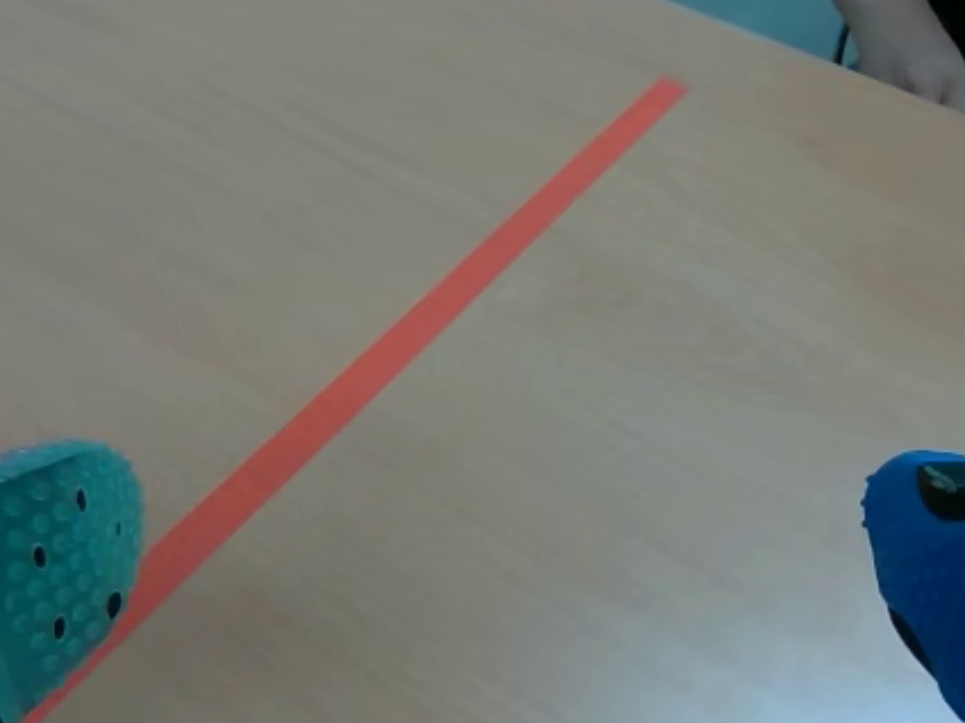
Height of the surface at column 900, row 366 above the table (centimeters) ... 0.0
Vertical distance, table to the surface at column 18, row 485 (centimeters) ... 22.2
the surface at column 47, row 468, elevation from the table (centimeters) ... 22.0
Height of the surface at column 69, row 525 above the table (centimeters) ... 21.4
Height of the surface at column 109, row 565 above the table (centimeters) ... 20.6
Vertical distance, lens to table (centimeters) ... 30.3
